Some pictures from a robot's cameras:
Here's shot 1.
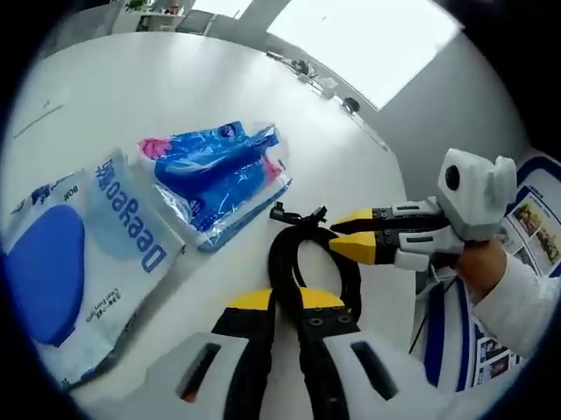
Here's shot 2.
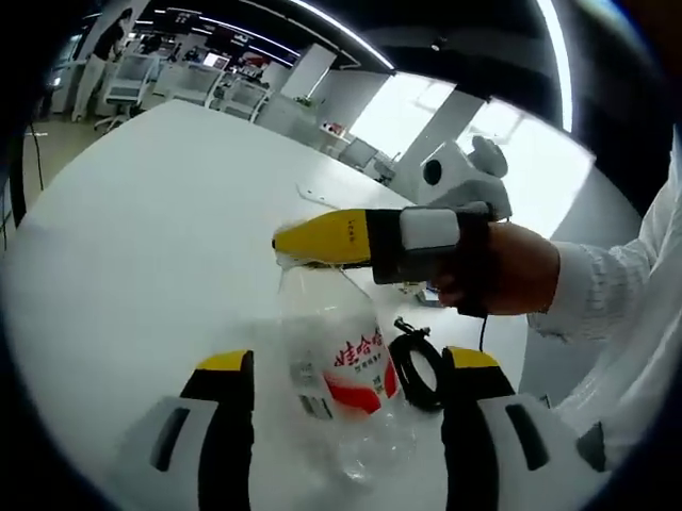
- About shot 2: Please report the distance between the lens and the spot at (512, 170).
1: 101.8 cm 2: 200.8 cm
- 2
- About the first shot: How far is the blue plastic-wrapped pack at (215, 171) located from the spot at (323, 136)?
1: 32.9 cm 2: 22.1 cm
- 1
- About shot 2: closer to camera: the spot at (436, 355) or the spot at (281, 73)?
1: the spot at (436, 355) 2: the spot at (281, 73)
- 1
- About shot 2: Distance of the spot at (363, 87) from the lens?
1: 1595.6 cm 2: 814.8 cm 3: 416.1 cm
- 3
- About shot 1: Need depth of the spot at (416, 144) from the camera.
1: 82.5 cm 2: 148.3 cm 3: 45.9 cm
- 2
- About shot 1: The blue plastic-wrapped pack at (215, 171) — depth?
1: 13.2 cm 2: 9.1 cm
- 1
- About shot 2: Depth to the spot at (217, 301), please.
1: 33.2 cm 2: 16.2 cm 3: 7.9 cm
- 2
